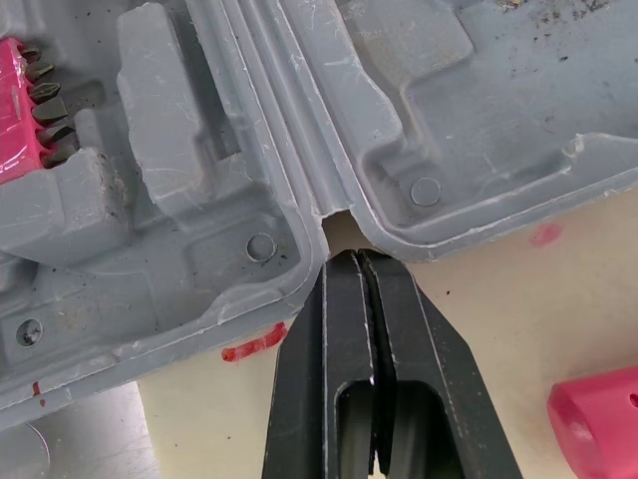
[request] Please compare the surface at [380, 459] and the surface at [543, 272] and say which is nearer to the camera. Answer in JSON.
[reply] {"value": "surface at [380, 459]"}
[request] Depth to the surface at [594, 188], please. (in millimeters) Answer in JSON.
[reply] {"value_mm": 88}
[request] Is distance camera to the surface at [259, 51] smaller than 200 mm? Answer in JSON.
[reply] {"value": true}
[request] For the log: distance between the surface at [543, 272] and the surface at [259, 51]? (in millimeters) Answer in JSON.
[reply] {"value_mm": 94}
